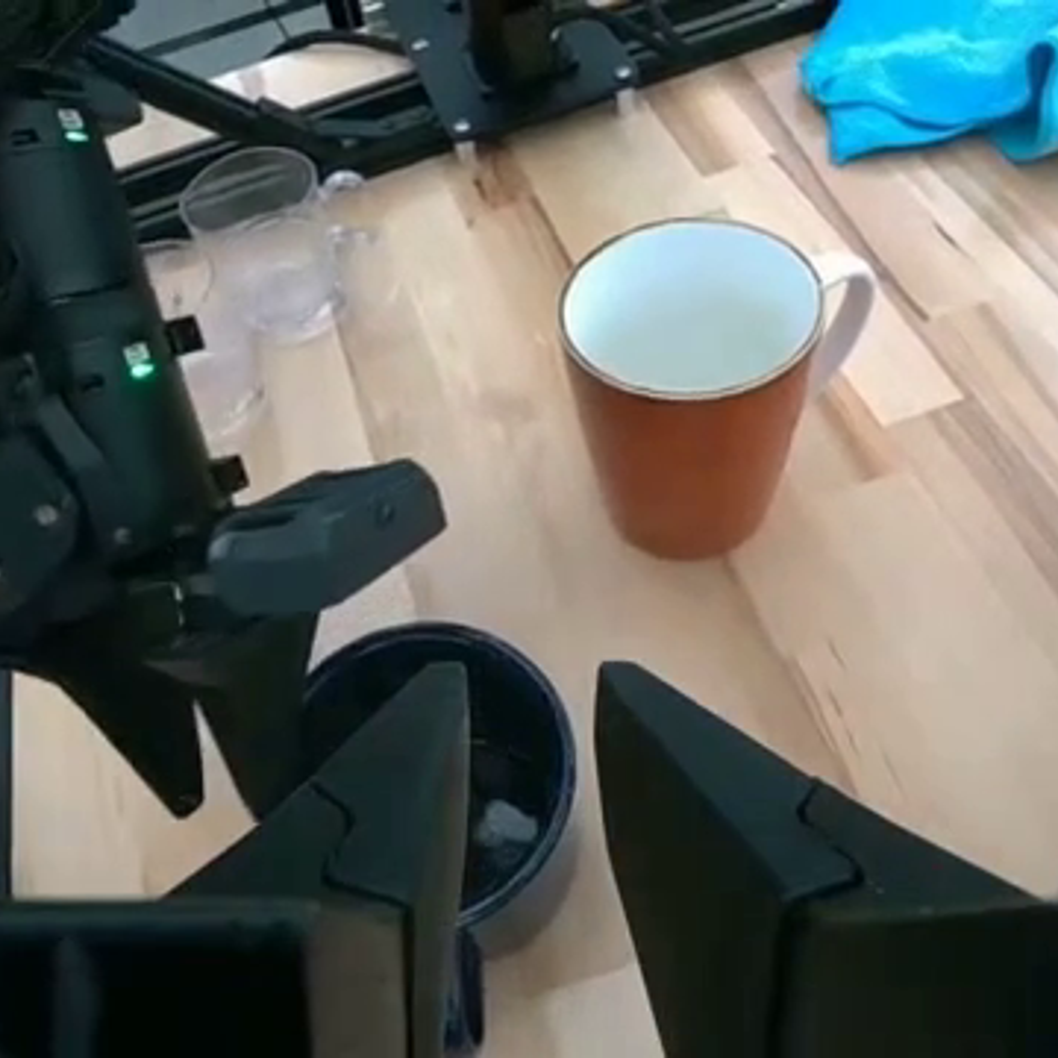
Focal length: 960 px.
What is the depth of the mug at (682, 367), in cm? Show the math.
Actual size ≈ 9.7 cm
Endpoints: (562, 304), (796, 428)
Size in pixels = √((796 - 562)² + (428 - 304)²) = 265 px
Depth = focal length · actual size / size in pixels = 960 · 9.7 / 265 = 35.1 cm
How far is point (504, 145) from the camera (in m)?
0.615
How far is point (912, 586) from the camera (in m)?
0.393
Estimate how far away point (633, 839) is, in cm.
9.4
